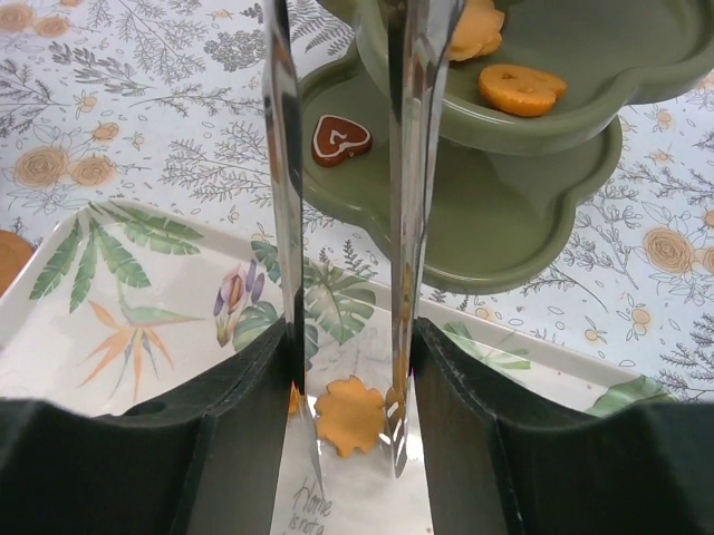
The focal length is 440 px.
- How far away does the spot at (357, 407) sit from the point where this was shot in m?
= 0.259
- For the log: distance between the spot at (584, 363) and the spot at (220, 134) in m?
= 0.324
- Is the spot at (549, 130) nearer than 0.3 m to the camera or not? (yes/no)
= Yes.
